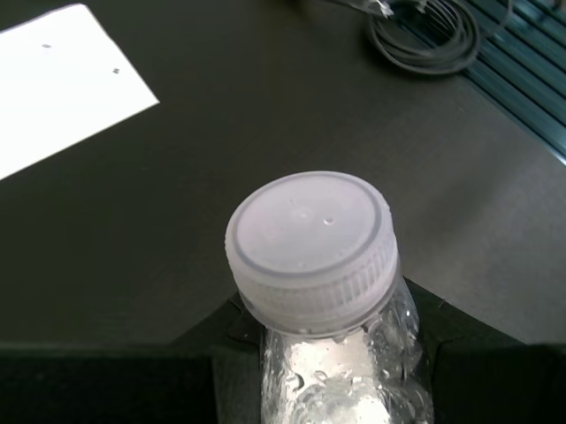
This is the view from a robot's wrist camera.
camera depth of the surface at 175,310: 12.8 inches
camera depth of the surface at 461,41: 19.0 inches
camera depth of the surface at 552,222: 15.6 inches
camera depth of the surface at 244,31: 19.2 inches
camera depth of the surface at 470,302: 13.8 inches
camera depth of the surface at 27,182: 14.5 inches
